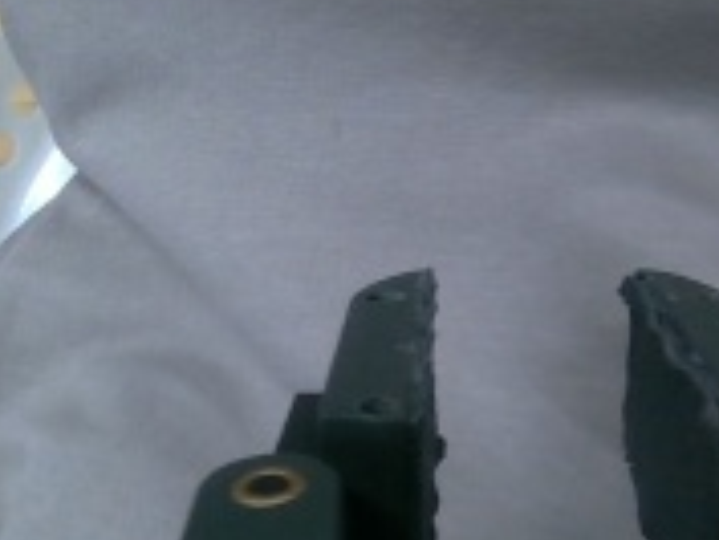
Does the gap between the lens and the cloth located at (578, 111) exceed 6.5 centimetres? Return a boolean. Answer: True
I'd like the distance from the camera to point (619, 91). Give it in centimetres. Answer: It's roughly 14.7 centimetres from the lens.
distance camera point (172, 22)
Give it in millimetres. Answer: Close to 175 millimetres.
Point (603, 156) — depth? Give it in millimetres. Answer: It's 154 millimetres away.
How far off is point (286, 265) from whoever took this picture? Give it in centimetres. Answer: 18.0 centimetres from the camera.
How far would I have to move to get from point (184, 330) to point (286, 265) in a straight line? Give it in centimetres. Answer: I'd say 2.9 centimetres.
